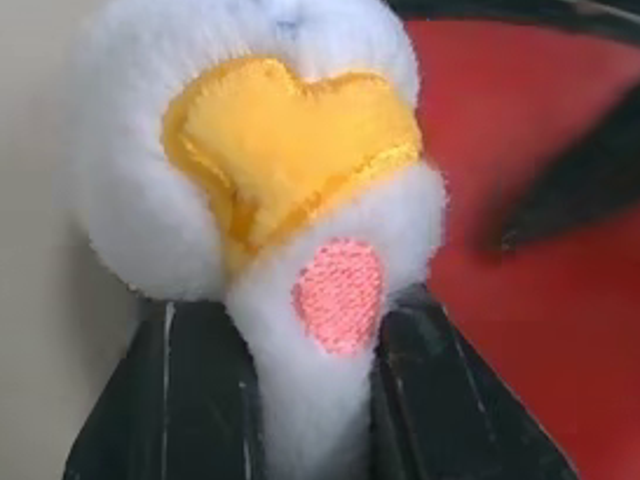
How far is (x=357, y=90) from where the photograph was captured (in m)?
0.085

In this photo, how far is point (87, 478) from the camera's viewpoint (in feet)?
0.215

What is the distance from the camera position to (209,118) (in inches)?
3.18

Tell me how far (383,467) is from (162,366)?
0.018 meters

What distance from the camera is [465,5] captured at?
0.238 meters

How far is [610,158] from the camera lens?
0.178 meters

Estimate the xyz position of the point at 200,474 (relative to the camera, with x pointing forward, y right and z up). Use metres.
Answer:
(0.063, -0.008, -0.016)

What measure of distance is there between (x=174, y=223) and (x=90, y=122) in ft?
0.047

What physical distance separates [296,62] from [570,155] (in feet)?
0.357

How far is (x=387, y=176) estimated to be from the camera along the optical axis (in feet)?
0.269

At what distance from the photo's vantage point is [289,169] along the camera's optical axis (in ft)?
0.260

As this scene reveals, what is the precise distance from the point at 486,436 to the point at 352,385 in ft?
0.037

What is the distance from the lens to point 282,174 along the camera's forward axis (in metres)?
0.079

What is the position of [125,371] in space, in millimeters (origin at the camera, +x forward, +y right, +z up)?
(75, -16, -11)

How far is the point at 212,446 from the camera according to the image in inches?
2.57

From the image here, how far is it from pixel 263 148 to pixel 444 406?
26 millimetres

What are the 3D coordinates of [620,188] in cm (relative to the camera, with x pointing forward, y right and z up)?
(18.2, 5.6, 1.0)

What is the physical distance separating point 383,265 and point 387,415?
1.5cm
